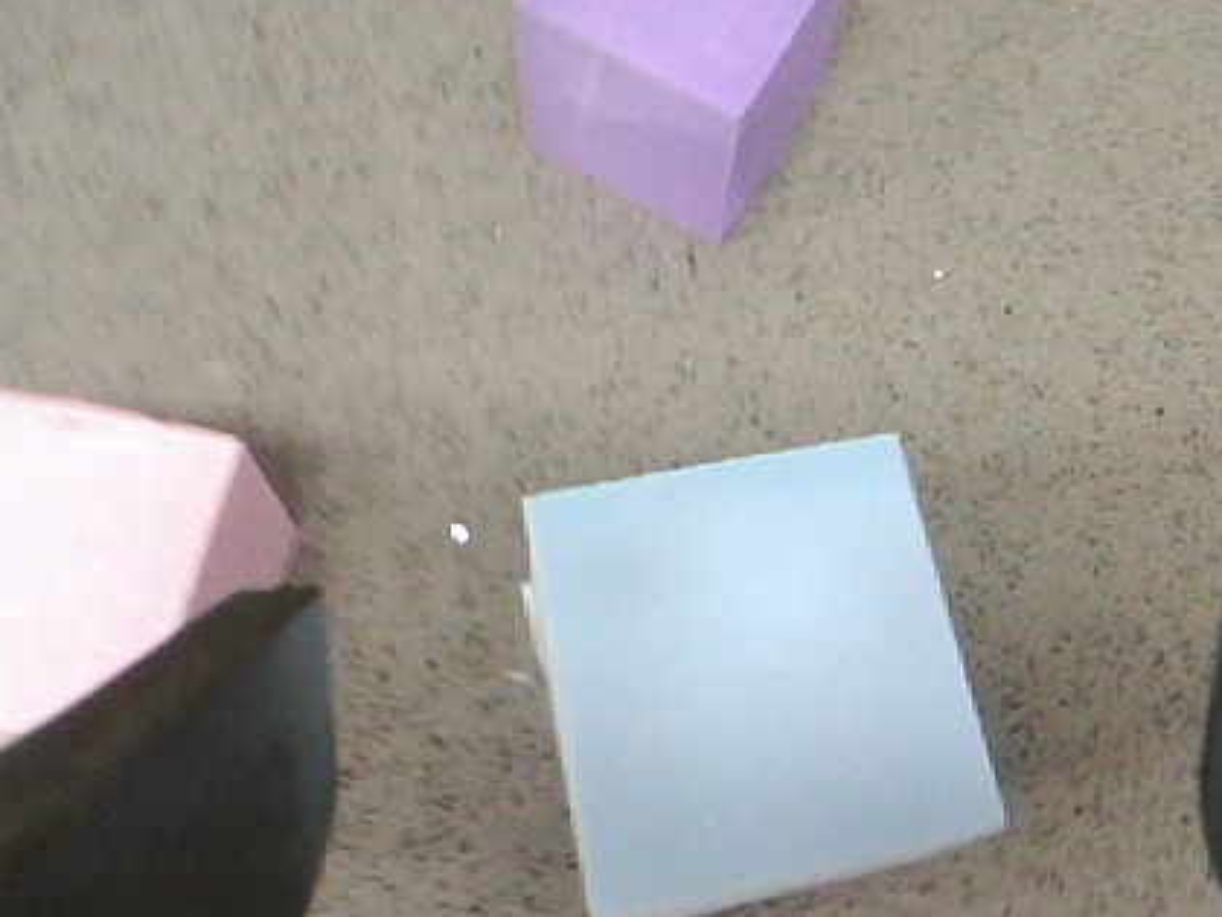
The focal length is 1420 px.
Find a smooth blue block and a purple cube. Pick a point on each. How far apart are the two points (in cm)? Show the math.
Smooth blue block: pixel (763, 711), depth ≈ 20.2 cm
Purple cube: pixel (682, 13), depth ≈ 32.6 cm
Difference in the image plane ≈ 12.9 cm
Depth difference = 32.6 − 20.2 = 12.4 cm
Distance = √(difference in the image plane² + depth difference²) = √(12.9² + 12.4²) = 17.9 cm
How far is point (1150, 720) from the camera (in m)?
0.330
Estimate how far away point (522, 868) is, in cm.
30.2
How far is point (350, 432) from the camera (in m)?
0.339
